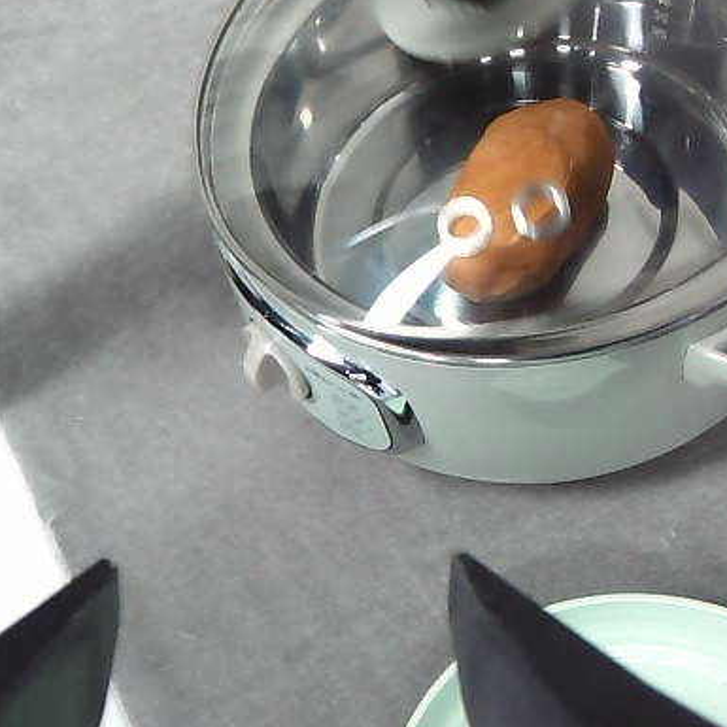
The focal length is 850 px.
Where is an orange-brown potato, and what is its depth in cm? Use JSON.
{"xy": [556, 142], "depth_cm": 33.8}
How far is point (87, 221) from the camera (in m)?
0.531
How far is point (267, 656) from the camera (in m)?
0.388
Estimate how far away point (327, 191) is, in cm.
42.7
